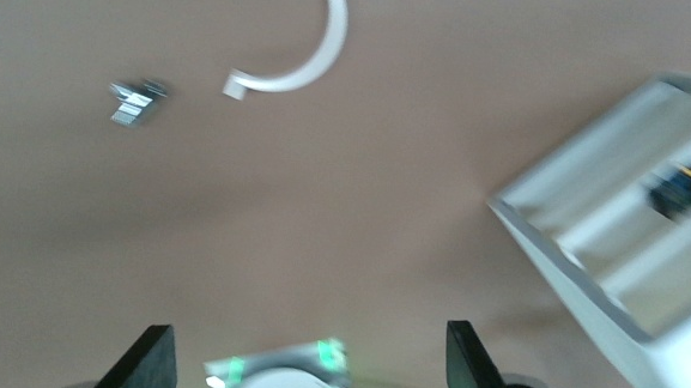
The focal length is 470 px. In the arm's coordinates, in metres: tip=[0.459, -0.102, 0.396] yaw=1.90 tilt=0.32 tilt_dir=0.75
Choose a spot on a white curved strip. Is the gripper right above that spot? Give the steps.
White curved strip: at (338, 14)
Going straight down, the gripper lands at: (285, 86)
Offset right in the image ≈ 0.063 m
Offset up in the image ≈ 0.078 m
Image right, in the arm's axes = (cos(yaw), sin(yaw)) = (cos(1.90), sin(1.90)) = (-0.323, 0.946)
Image up, in the arm's axes = (-sin(yaw), cos(yaw)) = (-0.946, -0.323)
Move = offset right · image right + offset up · image up = 0.063 · (-0.323, 0.946) + 0.078 · (-0.946, -0.323) = (-0.094, 0.034) m
New position = tip + move = (0.459, -0.102) + (-0.094, 0.034) = (0.365, -0.068) m
Distance to move = √((-0.094)² + 0.034²) = 0.100 m
Lined up (within 0.02 m)? 0.100 ≥ 0.02, so no
